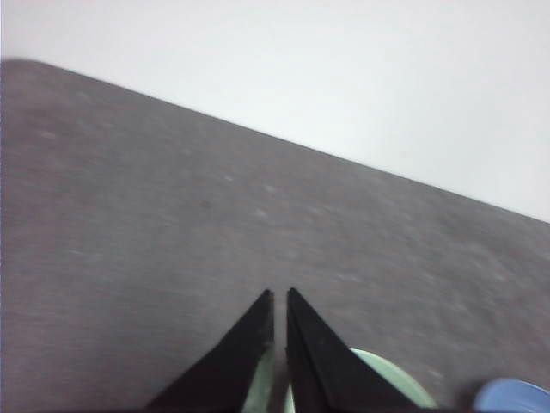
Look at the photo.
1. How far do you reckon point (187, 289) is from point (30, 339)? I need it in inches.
About 5.3 in, straight-line.
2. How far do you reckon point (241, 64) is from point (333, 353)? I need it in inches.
About 25.7 in, straight-line.
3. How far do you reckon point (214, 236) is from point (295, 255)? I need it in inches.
About 4.1 in, straight-line.
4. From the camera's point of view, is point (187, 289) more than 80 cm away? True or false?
False.
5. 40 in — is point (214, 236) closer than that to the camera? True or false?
True.
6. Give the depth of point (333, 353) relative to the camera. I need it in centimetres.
The depth is 8.3 cm.
